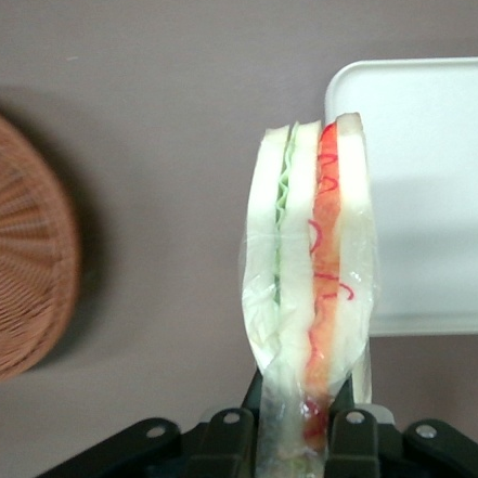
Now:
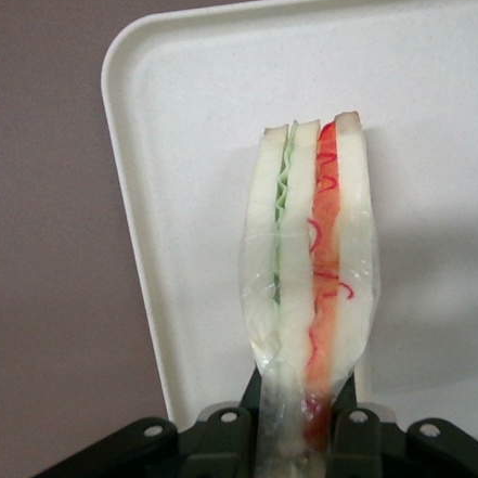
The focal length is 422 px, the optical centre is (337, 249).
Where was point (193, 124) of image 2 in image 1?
[370, 118]
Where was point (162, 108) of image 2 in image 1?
[354, 108]
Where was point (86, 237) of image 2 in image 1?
hidden
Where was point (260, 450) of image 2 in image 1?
on the gripper
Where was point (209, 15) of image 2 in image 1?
[390, 61]
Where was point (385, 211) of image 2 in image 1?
[469, 176]
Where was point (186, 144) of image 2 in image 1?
[365, 129]
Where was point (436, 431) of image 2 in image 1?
on the gripper
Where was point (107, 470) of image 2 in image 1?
on the gripper
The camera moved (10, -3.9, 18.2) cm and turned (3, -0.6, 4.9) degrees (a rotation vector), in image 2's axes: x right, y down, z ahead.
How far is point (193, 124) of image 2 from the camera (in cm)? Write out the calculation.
In image 1: (370, 118)
Lens distortion: small
Without the rotation = (370, 118) rotated by (-3, 0.6, -4.9) degrees = (364, 139)
Shift in x = 364 - 193 = 171 px
Pixels from centre = 364 - 337 = 27 px
Depth = (focal length × move right - pixels from centre × move ahead) / shift = (422 × 10 - 27 × 18.2) / 171 = (4220 - 491.4) / 171 = 3728.6 / 171 = 21.8 cm
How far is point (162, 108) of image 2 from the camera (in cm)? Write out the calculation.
In image 1: (354, 108)
Lens distortion: small
Without the rotation = (354, 108) rotated by (-3, 0.6, -4.9) degrees = (347, 131)
Shift in x = 347 - 162 = 185 px
Pixels from centre = 347 - 337 = 10 px
Depth = (focal length × move right - pixels from centre × move ahead) / shift = (422 × 10 - 10 × 18.2) / 185 = (4220 - 182) / 185 = 4038 / 185 = 21.8 cm
